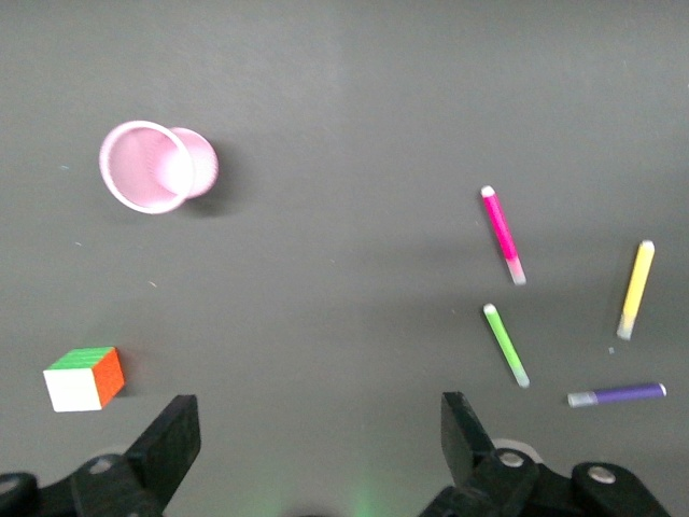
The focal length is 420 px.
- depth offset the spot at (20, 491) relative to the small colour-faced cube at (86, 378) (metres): -0.429
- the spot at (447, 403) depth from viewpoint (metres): 0.138
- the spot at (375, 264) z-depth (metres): 0.543
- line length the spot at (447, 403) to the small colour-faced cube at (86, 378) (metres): 0.540
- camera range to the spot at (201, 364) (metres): 0.584
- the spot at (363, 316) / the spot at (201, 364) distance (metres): 0.237
